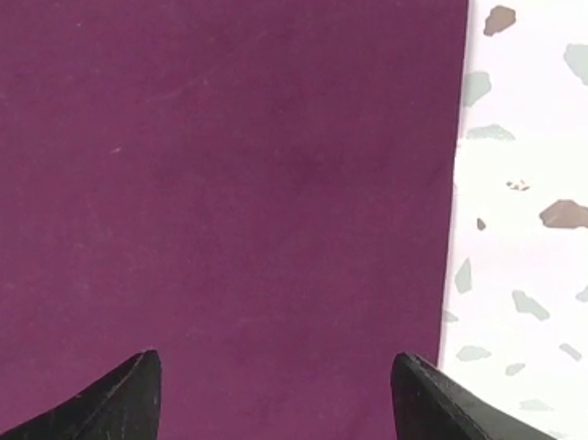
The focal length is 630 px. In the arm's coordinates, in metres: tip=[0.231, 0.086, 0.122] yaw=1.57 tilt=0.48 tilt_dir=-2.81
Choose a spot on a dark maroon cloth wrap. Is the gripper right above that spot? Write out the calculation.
Dark maroon cloth wrap: pixel (81, 130)
Going straight down, the gripper lands at: (325, 220)
Error right in the picture ≈ -0.098 m
Error up in the picture ≈ 0.032 m
Picture right, in the arm's axes = (cos(yaw), sin(yaw)) = (cos(1.57), sin(1.57)) = (0.001, 1.000)
Picture up, in the arm's axes = (-sin(yaw), cos(yaw)) = (-1.000, 0.001)
Move = error right × picture right + error up × picture up = -0.098 × (0.001, 1.000) + 0.032 × (-1.000, 0.001) = (-0.032, -0.098) m
New position = tip + move = (0.231, 0.086) + (-0.032, -0.098) = (0.199, -0.012) m
Length of the move = √((-0.032)² + (-0.098)²) = 0.103 m
Lined up (within 0.02 m)? 0.103 ≥ 0.02, so no
